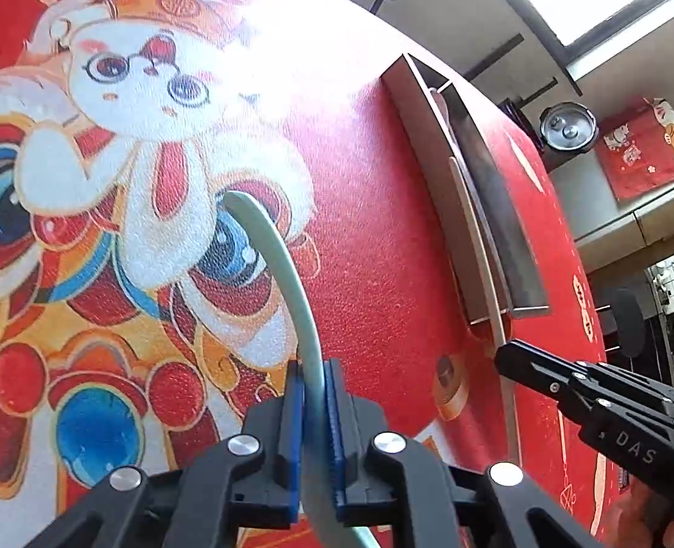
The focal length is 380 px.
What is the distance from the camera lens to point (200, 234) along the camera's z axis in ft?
0.56

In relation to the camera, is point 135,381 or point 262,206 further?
point 262,206

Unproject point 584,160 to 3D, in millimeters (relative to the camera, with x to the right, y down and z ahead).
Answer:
(1323, -604, 1617)

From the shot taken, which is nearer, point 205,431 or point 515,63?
point 205,431

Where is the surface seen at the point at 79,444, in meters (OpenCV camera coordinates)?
(-0.093, 0.062, 0.103)

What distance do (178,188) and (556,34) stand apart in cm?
193.2

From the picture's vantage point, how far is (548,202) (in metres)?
0.60

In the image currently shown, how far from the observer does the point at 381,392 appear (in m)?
0.20

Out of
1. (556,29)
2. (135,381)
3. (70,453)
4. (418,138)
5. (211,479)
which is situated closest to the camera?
(211,479)

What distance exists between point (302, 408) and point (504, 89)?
5.819ft

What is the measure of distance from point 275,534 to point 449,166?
28.4 centimetres

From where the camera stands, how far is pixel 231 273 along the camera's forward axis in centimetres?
17.2

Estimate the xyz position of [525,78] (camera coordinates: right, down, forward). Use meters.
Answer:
(0.862, -0.875, 1.370)

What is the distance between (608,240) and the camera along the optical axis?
1.54 meters

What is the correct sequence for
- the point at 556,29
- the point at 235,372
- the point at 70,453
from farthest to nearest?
the point at 556,29 → the point at 235,372 → the point at 70,453

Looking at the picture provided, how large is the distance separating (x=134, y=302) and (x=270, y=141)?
5.24 inches

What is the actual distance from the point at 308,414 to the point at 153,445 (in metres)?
0.07

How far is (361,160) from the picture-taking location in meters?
0.27

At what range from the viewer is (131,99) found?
16.9 centimetres

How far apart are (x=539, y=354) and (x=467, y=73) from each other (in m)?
1.55

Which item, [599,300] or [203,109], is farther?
[599,300]

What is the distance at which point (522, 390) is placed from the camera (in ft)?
0.99

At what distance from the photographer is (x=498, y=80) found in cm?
139.0
